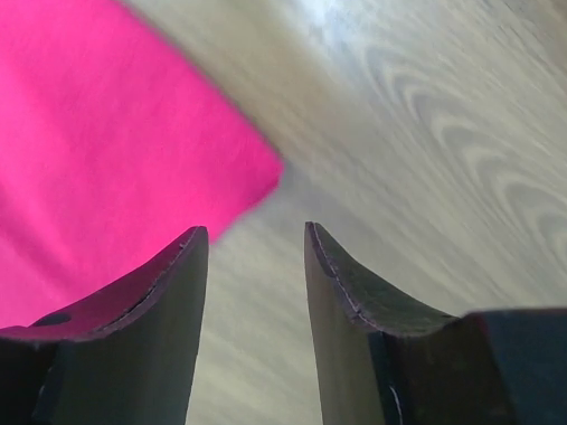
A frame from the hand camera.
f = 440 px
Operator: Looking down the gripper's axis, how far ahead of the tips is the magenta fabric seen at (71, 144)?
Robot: The magenta fabric seen at (71, 144) is 0.051m ahead.
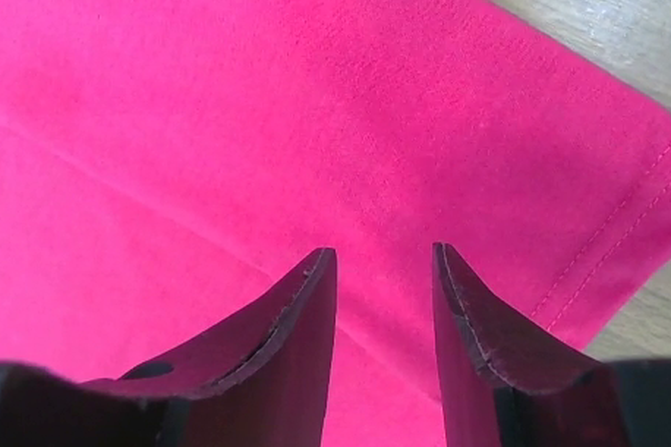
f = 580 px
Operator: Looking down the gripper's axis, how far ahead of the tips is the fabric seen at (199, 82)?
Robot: The fabric seen at (199, 82) is 0.063m ahead.
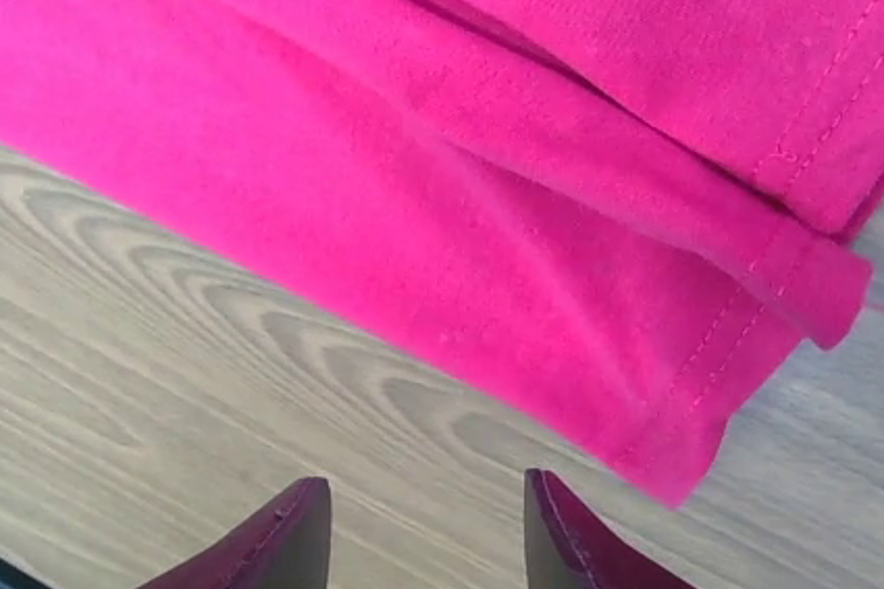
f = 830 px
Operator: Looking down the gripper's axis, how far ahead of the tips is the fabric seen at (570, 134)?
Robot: The fabric seen at (570, 134) is 0.077m ahead.
